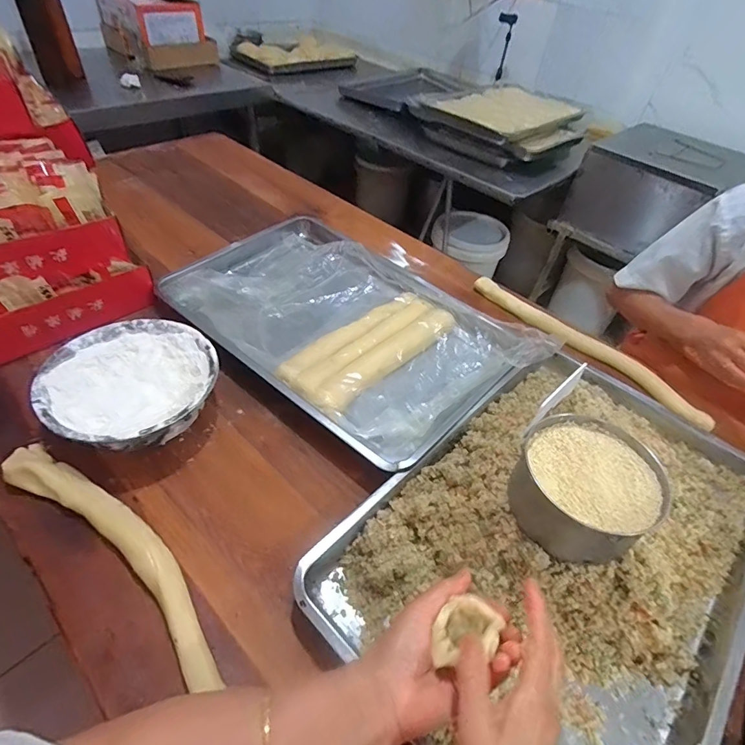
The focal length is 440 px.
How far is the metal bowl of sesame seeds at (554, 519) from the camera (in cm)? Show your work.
Endpoints: (507, 491), (671, 491)
True size ≈ 17.6 cm
Size in the image = 671 - 507 = 164 px
Depth = focal length · true size / size in the image = 440 · 17.6 / 164 = 47.2 cm
